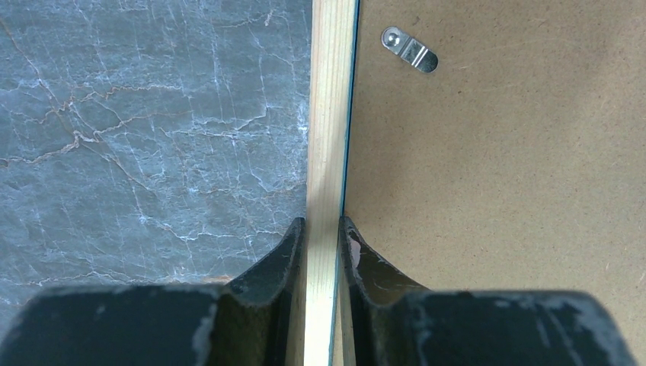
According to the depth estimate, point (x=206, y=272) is 19.0 centimeters from the camera.
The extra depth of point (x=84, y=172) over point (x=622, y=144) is 5.1 centimeters.
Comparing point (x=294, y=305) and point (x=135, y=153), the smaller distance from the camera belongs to point (x=294, y=305).
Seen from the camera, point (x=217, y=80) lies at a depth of 14.7 centimeters.
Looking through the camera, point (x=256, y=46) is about 13.8 centimeters away.
